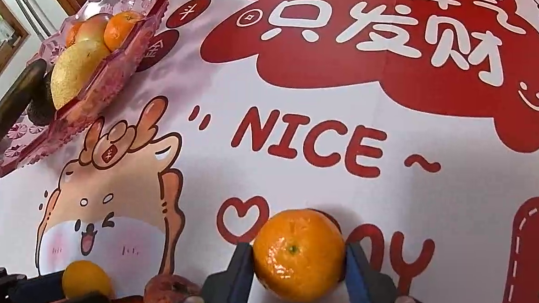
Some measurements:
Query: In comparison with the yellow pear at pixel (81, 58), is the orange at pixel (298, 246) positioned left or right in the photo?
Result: right
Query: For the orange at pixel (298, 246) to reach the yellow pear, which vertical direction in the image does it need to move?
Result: up
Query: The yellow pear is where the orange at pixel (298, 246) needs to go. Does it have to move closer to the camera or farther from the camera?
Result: farther
